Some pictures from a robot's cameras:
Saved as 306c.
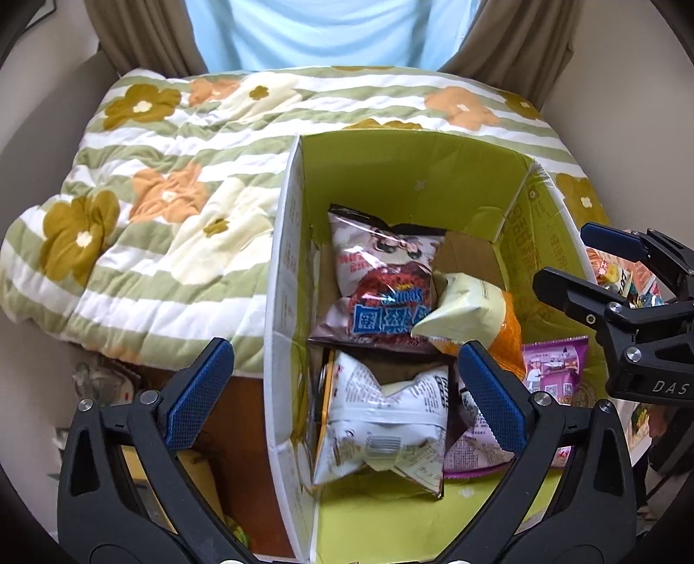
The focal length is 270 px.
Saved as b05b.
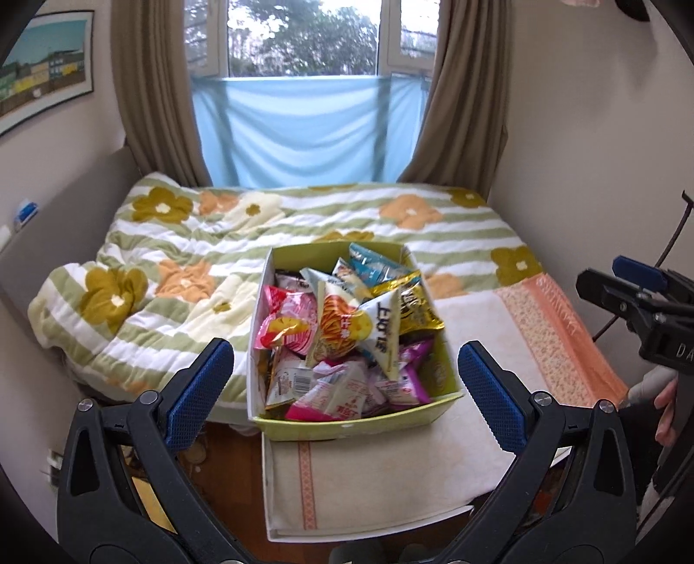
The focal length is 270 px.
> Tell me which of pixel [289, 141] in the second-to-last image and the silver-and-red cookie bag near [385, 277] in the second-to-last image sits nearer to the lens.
the silver-and-red cookie bag near [385, 277] in the second-to-last image
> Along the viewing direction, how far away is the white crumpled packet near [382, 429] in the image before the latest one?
146 millimeters
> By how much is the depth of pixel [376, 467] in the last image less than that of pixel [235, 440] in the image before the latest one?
428 millimeters
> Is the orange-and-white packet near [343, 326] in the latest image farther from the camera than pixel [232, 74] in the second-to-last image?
no
